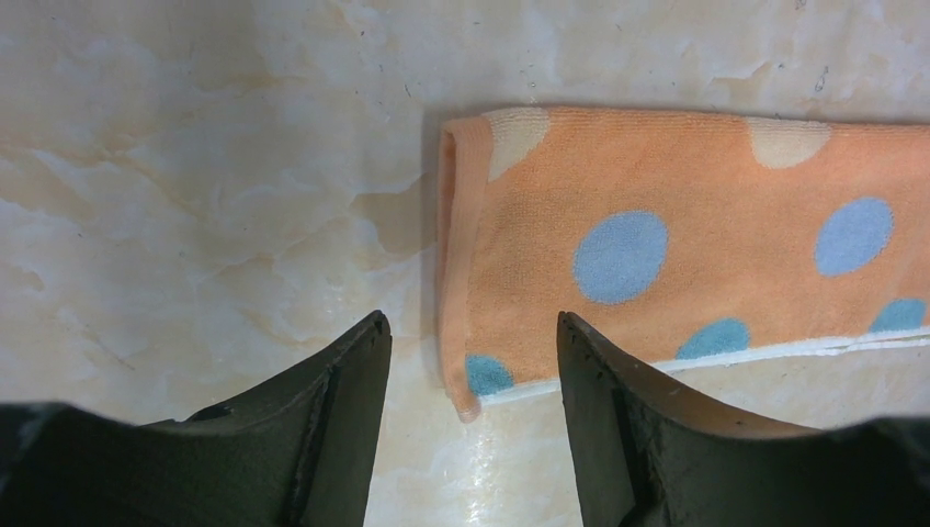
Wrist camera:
How far does the arm still need to advance before the fingertips are even with the orange towel at pixel <722, 231> in cm? Tell me briefly.
The orange towel at pixel <722, 231>: 6.8 cm.
Before grasping the orange towel at pixel <722, 231>, should you move the gripper right? Yes or no?
Yes
